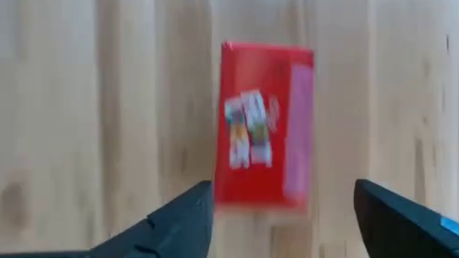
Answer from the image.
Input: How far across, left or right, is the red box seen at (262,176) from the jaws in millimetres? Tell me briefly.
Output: Close to 10 mm left.
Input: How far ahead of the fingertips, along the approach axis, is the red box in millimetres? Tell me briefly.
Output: 11 mm more.
